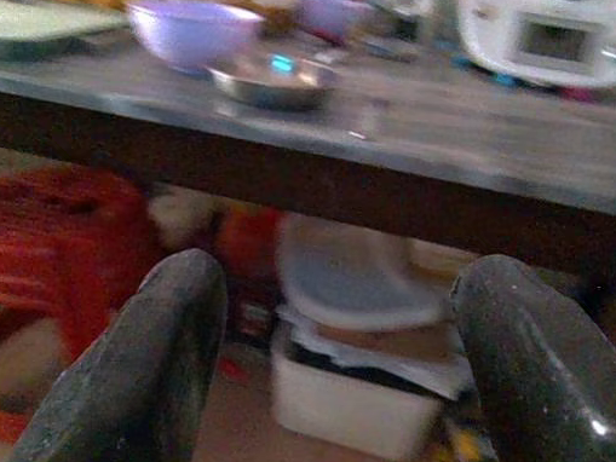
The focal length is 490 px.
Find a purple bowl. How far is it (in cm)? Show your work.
Location: (191, 40)
Endpoints: (136, 34), (257, 38)
Apparent span = √((257 − 136)² + (38 − 34)²) = 121 px
Physical span ≈ 12.7 cm
Depth = focal length × physical span ÷ apparent span = 490 × 12.7 ÷ 121 = 51.4 cm
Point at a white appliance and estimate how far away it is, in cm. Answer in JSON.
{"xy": [598, 38], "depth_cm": 69.4}
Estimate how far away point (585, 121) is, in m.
0.587
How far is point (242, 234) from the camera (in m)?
1.045
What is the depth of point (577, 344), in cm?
6.8
